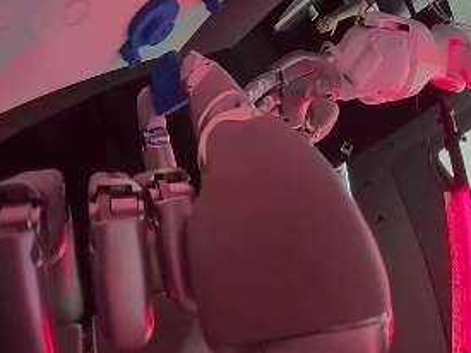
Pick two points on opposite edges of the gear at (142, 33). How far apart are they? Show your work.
Actual size: about 7.6 cm
Edge pixels: (121, 55), (177, 0)
Apparent size = sqrt((177 - 121)^2 + (55 - 0)^2) = 78 px
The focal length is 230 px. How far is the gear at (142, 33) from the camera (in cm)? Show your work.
Depth = focal length * actual size / apparent size = 230 * 7.6 / 78 = 22.4 cm
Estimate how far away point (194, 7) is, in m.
0.287
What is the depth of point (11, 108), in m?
0.154
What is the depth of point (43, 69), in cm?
15.7
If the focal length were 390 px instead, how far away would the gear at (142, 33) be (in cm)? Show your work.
Depth = focal length * actual size / apparent size = 390 * 7.6 / 78 = 38.0 cm
